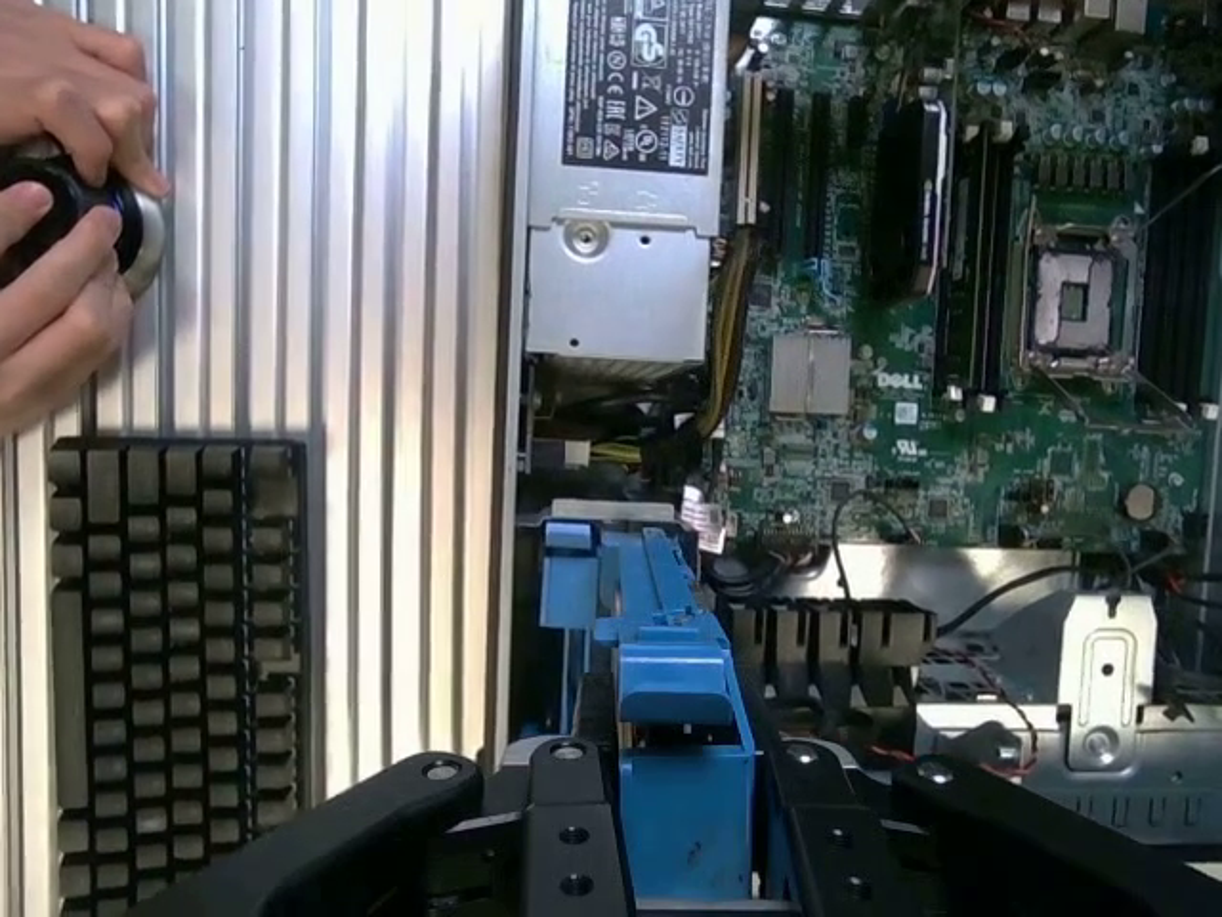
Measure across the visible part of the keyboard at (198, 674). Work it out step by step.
True span ≈ 12.2 cm
Opposite edges: (54, 676), (302, 673)
Apparent span = √((302 - 54)² + (676 - 673)²) = 248 px
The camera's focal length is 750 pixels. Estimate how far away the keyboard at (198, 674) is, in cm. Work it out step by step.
Depth = focal length · true span / apparent span = 750 · 12.2 / 248 = 36.9 cm
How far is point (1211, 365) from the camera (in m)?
0.435
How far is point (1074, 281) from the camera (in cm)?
42.7
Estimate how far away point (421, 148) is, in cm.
41.9
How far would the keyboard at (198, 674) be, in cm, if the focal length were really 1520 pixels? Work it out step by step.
Depth = focal length · true span / apparent span = 1520 · 12.2 / 248 = 74.8 cm
